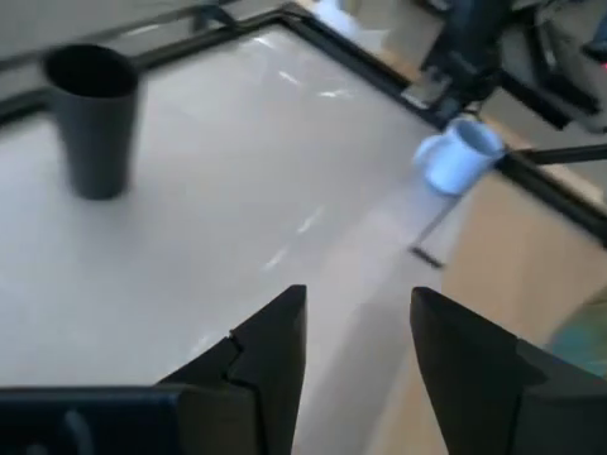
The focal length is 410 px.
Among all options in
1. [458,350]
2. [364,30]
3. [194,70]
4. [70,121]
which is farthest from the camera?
[364,30]

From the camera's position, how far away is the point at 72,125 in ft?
1.13

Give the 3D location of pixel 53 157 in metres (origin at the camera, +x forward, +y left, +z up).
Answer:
(0.448, 0.266, 0.075)

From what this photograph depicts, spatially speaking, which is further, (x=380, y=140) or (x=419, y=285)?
(x=380, y=140)

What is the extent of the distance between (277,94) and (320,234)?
28.9 centimetres

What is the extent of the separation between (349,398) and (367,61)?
0.66 meters

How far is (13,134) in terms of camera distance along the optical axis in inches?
17.48

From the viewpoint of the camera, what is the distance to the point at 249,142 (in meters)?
0.59

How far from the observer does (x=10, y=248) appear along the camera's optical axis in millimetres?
374

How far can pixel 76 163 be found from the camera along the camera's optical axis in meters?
0.38

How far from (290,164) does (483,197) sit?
0.33m

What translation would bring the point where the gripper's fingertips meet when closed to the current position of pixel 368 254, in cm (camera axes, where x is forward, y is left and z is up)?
(44.3, -7.3, -1.7)

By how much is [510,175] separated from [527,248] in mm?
178

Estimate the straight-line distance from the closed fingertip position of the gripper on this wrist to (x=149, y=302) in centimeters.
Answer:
33.2

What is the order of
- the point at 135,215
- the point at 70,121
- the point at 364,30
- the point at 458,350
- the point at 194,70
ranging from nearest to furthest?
the point at 458,350
the point at 70,121
the point at 135,215
the point at 194,70
the point at 364,30

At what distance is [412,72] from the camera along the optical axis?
0.83 metres

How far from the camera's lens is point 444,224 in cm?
66.2

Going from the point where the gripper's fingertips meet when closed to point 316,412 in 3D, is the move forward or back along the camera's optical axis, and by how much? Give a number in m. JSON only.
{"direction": "forward", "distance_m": 0.285}

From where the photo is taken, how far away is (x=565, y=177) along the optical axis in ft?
2.47

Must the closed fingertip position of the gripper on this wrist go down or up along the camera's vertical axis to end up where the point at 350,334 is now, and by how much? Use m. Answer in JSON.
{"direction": "down", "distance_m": 0.101}

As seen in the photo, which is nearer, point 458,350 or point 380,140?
point 458,350

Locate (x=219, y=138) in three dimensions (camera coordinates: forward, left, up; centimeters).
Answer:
(57.2, 11.5, 12.3)

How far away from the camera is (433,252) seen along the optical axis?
611 mm

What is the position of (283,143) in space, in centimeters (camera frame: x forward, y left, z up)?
(62.3, 2.9, 12.7)

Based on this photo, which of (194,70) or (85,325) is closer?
(85,325)

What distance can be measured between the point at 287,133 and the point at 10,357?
1.476ft

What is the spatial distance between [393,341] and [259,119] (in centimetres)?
38.1
